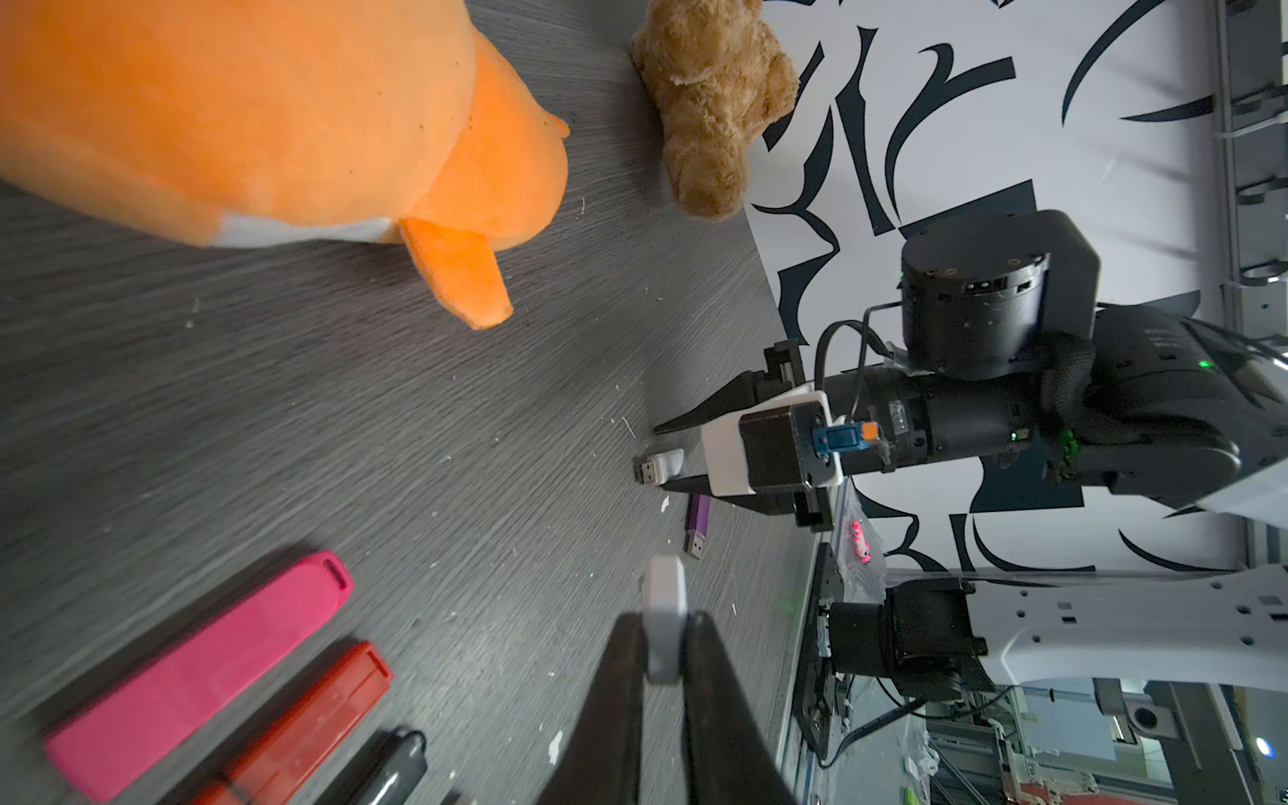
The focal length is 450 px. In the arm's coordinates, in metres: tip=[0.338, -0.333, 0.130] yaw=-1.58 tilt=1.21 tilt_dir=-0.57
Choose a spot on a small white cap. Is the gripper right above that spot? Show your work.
Small white cap: pixel (663, 594)
Where the gripper would land: (392, 633)
Error right in the picture: about -0.007 m (as if seen from straight overhead; perspective puts the point's pixel right of the landing spot)
Error up in the picture: about 0.009 m
Picture right, in the arm's axes = (cos(yaw), sin(yaw)) = (cos(-1.58), sin(-1.58)) = (-0.009, -1.000)
Picture up, in the arm's axes = (-sin(yaw), cos(yaw)) = (1.000, -0.009)
Move = error right * picture right + error up * picture up = -0.007 * (-0.009, -1.000) + 0.009 * (1.000, -0.009) = (0.009, 0.007) m
Goal = tip + move = (0.338, -0.333) + (0.009, 0.007) = (0.347, -0.326) m
Distance to move = sqrt(0.009^2 + 0.007^2) = 0.011 m
Lined up (within 0.02 m)? 0.011 < 0.02, so yes
